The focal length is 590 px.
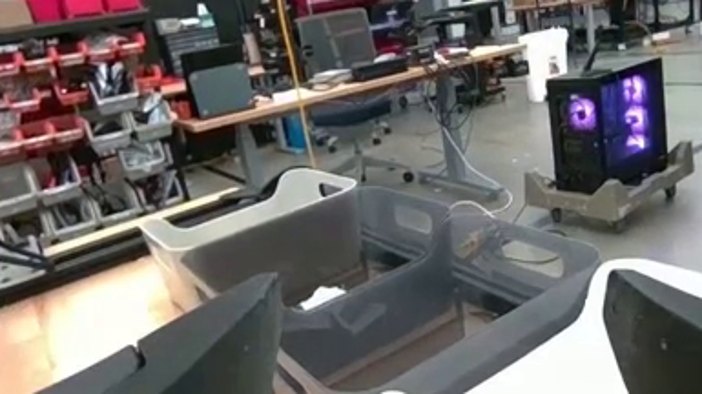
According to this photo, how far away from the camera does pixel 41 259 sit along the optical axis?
720 millimetres

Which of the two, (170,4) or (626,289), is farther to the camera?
(170,4)

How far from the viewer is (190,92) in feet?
6.395

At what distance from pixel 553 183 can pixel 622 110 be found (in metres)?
0.397

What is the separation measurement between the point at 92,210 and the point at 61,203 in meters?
0.101

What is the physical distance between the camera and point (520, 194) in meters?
2.614

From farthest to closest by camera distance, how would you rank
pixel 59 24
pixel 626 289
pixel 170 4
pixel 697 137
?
pixel 170 4, pixel 697 137, pixel 59 24, pixel 626 289

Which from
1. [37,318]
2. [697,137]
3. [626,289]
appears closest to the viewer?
[626,289]

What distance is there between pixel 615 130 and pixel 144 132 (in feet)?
5.572

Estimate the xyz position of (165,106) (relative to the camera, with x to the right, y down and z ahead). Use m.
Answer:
(-0.581, -0.283, 1.880)

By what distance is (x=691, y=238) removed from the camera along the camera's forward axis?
212.2 cm

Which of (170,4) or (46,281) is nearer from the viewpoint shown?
(46,281)

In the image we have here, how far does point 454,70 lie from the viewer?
7.956ft

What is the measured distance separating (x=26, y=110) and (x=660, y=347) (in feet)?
6.407

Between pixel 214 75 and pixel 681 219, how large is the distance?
1.850 m

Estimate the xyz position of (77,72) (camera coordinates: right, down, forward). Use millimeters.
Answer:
(-808, -370, 1782)

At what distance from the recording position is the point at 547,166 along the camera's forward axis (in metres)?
2.859

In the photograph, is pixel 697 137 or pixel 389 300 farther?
pixel 697 137

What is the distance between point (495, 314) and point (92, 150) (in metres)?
1.704

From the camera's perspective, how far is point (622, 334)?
0.316 feet

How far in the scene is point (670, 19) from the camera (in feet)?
13.919

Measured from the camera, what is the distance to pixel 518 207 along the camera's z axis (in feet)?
8.271

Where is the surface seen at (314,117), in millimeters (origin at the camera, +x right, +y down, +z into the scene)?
(-150, -334, 2503)
